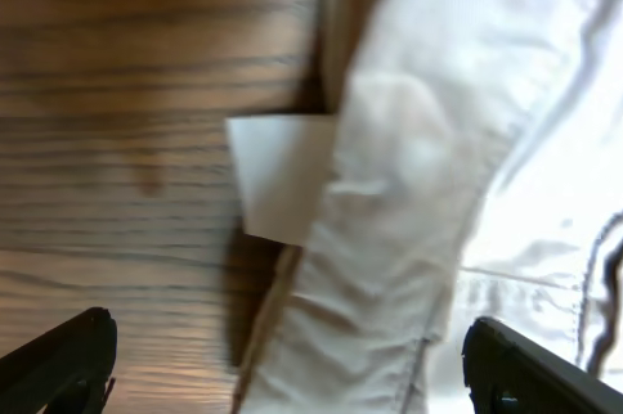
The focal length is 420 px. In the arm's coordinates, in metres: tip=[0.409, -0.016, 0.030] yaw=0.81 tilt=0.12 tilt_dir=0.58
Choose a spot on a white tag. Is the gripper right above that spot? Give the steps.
White tag: at (281, 176)
Where the gripper would land: (276, 239)
Offset right in the image ≈ 0.001 m
Offset up in the image ≈ 0.020 m
Image right, in the arm's axes = (cos(yaw), sin(yaw)) = (cos(0.81), sin(0.81)) = (0.689, 0.724)
Image up, in the arm's axes = (-sin(yaw), cos(yaw)) = (-0.724, 0.689)
Move = offset right × image right + offset up × image up = 0.001 × (0.689, 0.724) + 0.020 × (-0.724, 0.689) = (-0.014, 0.015) m
Goal = tip + move = (0.409, -0.016) + (-0.014, 0.015) = (0.395, -0.001) m
Length of the move = √((-0.014)² + 0.015²) = 0.021 m
Lined up (within 0.02 m)? 0.021 ≥ 0.02, so no
